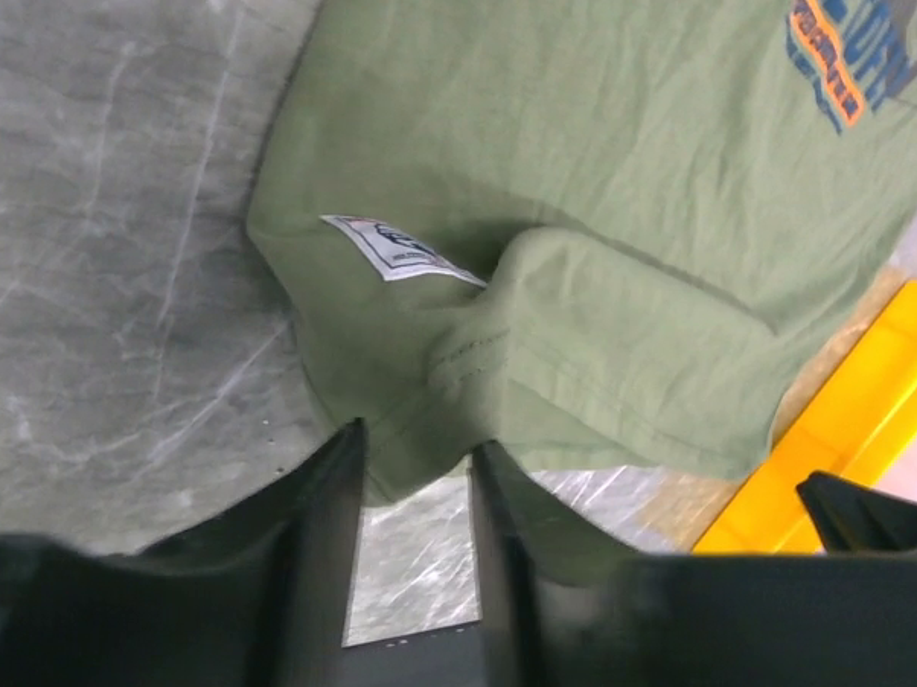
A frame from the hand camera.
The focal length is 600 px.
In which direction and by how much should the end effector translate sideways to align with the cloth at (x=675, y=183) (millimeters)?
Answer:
Right by 108 millimeters
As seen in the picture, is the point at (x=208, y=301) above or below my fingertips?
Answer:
Above
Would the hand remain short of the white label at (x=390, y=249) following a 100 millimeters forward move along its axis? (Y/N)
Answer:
N
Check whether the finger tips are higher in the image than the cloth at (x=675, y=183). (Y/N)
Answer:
N
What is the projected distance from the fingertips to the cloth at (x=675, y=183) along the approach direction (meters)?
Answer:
0.150 meters
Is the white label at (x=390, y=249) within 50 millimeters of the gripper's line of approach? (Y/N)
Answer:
Y
